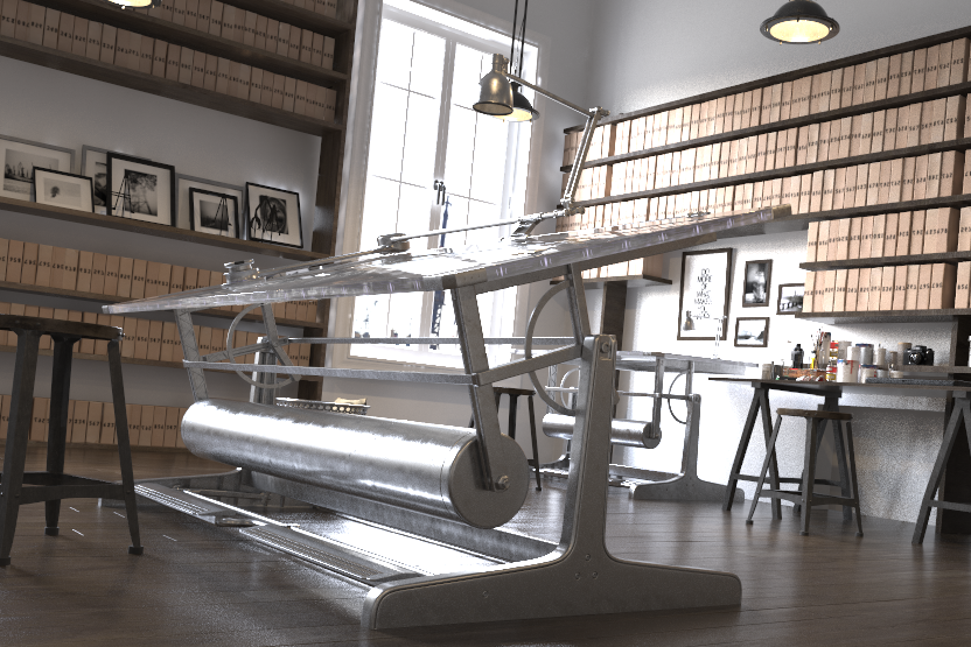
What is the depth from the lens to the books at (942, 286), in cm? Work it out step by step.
Edge pixels: (944, 263), (941, 308)
Actual size parallel to the image plane ≈ 22.3 cm
Size in the image = √((944 - 941)² + (308 - 263)²) = 45 px
Focal length ≈ 1030 px
Depth = focal length × actual size / size in the image = 1030 × 22.3 / 45 = 510.4 cm
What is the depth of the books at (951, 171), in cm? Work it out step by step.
Edge pixels: (953, 150), (950, 195)
Actual size parallel to the image plane ≈ 22.0 cm
Size in the image = √((953 - 950)² + (195 - 150)²) = 45 px
Depth = focal length × actual size / size in the image = 1030 × 22.0 / 45 = 503.6 cm
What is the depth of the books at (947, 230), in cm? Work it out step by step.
Edge pixels: (947, 207), (946, 252)
Actual size parallel to the image plane ≈ 22.0 cm
Size in the image = √((947 - 946)² + (252 - 207)²) = 45 px
Depth = focal length × actual size / size in the image = 1030 × 22.0 / 45 = 503.6 cm
